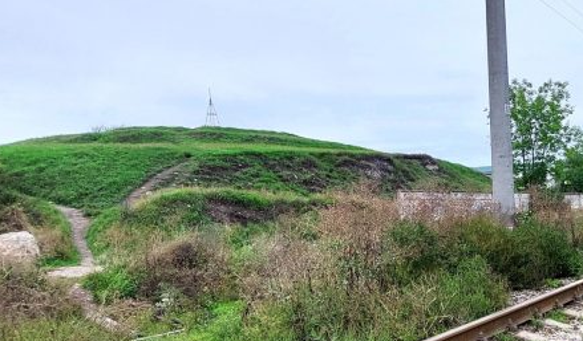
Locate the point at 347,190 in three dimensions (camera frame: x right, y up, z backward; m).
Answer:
(1.01, -0.36, -9.64)

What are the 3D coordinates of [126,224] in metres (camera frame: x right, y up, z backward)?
(-6.22, -2.11, -21.26)

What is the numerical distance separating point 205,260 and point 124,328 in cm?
458

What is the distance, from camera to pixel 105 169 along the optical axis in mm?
33308

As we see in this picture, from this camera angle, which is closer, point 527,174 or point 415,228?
point 415,228

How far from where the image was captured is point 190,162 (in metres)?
35.9

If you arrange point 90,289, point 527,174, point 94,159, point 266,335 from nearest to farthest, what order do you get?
point 266,335
point 90,289
point 527,174
point 94,159

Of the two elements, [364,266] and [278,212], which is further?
[278,212]

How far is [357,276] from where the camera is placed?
23.8ft

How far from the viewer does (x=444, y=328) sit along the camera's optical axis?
6160mm

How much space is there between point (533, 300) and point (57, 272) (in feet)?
37.1

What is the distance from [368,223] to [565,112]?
62.6ft

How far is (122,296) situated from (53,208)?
1667 centimetres

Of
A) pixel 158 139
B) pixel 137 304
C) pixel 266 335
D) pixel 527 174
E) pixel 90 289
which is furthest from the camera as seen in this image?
pixel 158 139

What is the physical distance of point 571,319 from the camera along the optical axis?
6705mm

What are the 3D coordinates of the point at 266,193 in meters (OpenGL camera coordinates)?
(-1.26, -1.20, -28.20)

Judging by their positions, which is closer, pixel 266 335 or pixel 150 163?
pixel 266 335

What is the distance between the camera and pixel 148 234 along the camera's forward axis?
17.4 meters

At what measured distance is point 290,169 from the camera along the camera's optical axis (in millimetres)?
40248

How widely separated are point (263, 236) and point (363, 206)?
2.44 metres

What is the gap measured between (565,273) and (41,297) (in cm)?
923

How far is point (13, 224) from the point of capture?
1917 centimetres

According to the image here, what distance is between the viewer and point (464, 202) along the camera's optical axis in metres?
10.4
